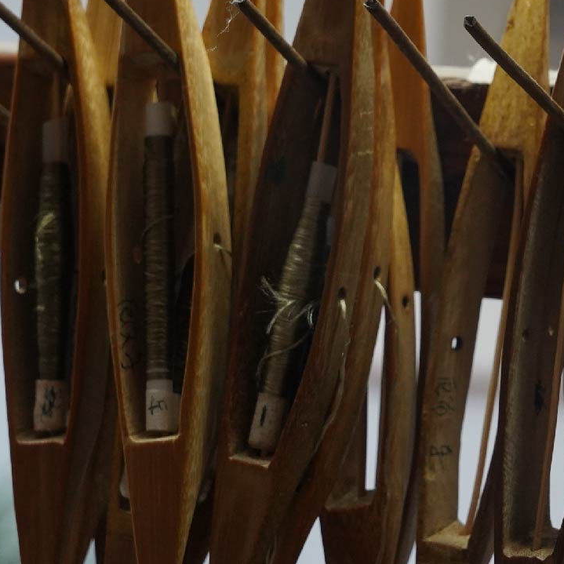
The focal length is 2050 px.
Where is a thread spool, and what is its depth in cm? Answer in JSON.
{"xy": [159, 266], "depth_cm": 58.6}
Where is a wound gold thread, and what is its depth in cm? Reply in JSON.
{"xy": [295, 295], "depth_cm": 57.1}
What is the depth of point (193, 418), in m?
0.561
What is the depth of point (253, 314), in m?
0.570
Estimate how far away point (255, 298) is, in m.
0.569
